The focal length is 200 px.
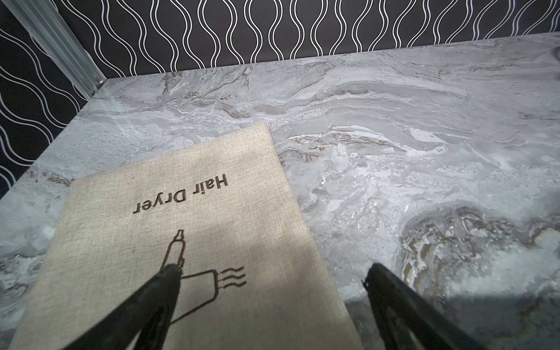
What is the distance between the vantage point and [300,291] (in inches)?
5.43

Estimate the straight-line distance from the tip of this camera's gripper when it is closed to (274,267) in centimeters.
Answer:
5.8

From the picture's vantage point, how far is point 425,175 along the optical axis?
7.55 inches

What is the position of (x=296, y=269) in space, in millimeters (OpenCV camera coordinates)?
(16, 73, 147)

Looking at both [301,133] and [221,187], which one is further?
[301,133]

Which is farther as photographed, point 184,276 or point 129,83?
point 129,83

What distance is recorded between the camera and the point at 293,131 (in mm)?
244

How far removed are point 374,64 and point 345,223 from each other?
296 millimetres

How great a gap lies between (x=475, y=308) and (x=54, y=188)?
1.250 feet

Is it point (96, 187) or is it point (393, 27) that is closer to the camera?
point (96, 187)

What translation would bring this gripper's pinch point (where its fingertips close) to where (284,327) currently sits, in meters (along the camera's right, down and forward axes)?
(0.005, 0.047, 0.031)

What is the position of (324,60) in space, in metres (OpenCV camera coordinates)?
(0.089, -0.182, 0.362)

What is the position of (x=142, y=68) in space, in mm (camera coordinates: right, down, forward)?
(-275, -187, 404)

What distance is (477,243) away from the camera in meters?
0.150

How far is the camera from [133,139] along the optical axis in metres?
0.252

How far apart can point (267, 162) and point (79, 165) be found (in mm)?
223

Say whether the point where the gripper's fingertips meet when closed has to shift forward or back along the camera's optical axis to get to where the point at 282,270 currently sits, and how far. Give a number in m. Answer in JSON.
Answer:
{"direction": "forward", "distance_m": 0.052}

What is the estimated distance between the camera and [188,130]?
25.8cm

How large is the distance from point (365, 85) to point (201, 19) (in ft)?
1.014

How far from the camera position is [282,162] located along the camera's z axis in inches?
8.40

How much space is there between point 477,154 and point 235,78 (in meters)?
0.337

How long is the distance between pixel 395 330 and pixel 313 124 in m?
0.204

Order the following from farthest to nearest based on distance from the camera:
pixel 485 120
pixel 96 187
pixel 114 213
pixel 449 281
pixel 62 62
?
pixel 62 62 → pixel 485 120 → pixel 96 187 → pixel 114 213 → pixel 449 281

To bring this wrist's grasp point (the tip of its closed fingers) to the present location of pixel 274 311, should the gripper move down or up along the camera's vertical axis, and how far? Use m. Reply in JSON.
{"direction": "down", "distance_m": 0.042}

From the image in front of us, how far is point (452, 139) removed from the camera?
8.66 inches

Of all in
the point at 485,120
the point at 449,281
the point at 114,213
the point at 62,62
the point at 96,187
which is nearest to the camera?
the point at 449,281

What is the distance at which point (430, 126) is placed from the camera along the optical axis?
0.235 metres
